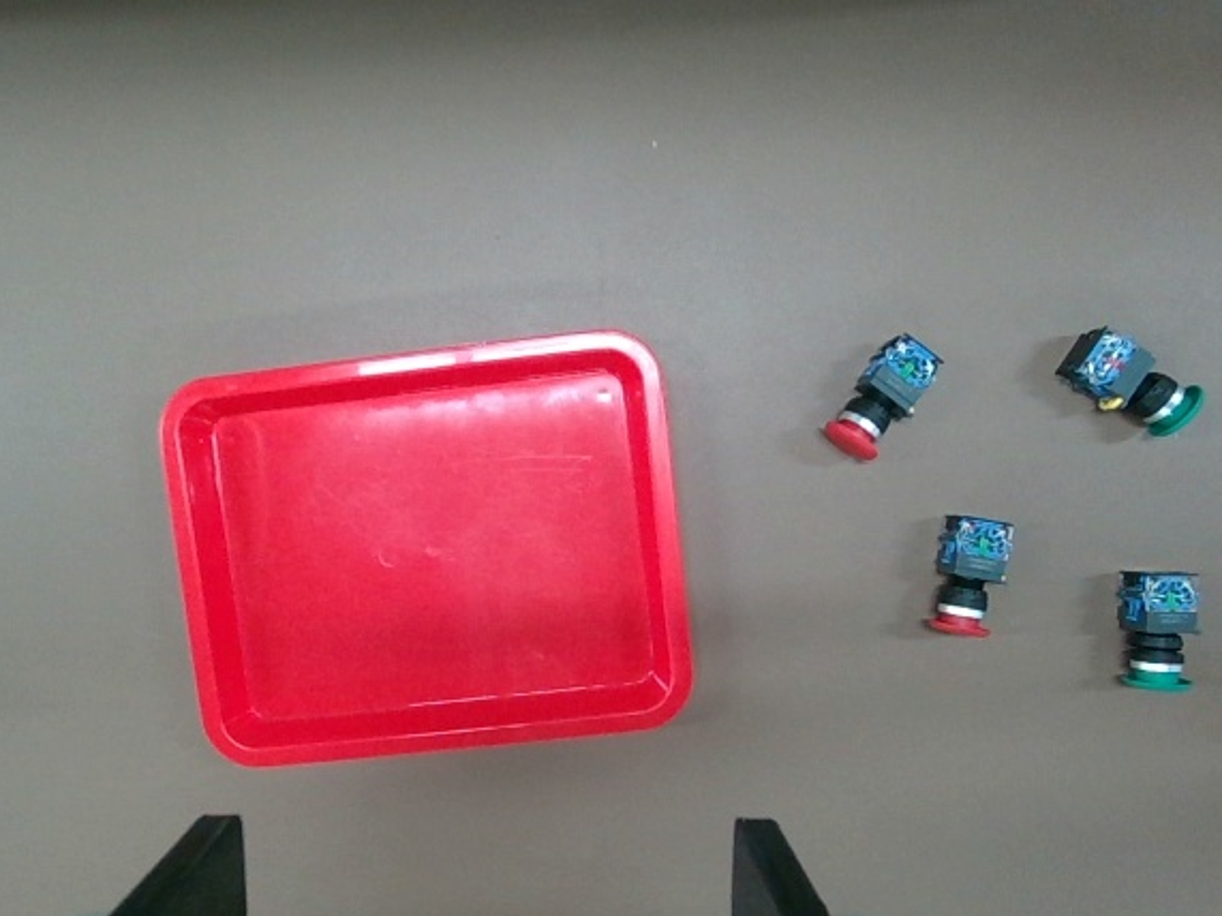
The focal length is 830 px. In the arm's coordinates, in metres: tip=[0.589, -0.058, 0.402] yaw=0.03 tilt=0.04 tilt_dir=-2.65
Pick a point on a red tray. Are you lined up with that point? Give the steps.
Red tray: at (431, 540)
Where the gripper would land: (553, 549)
Gap right in the picture ≈ -0.084 m
Gap up in the picture ≈ 0.008 m
Picture right, in the arm's axes = (cos(yaw), sin(yaw)) = (cos(0.03), sin(0.03)) = (1.000, 0.030)
Picture up, in the arm's axes = (-sin(yaw), cos(yaw)) = (-0.030, 1.000)
Move = gap right · picture right + gap up · picture up = -0.084 · (1.000, 0.030) + 0.008 · (-0.030, 1.000) = (-0.084, 0.005) m
Target = tip + move = (0.589, -0.058) + (-0.084, 0.005) = (0.505, -0.053) m
Length of the move = √((-0.084)² + 0.005²) = 0.084 m
Lined up (within 0.02 m)? 0.084 ≥ 0.02, so no
